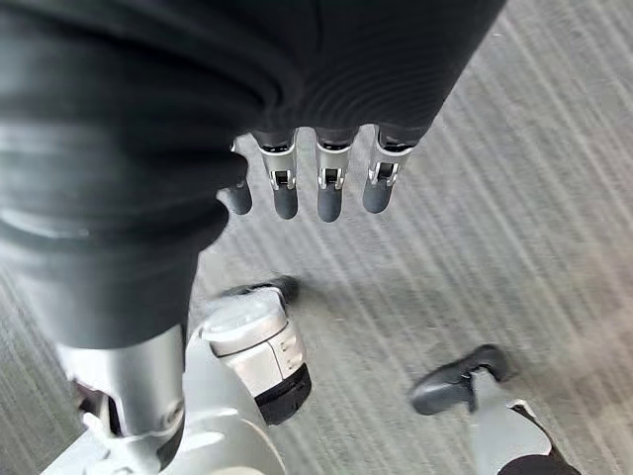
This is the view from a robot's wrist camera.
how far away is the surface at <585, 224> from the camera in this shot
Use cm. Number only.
57.7
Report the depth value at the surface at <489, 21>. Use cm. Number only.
6.2
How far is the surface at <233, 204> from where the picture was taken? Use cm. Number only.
19.9
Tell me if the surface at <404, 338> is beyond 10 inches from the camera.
Yep
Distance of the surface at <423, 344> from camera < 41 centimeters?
Nope
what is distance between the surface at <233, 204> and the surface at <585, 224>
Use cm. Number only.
68.3
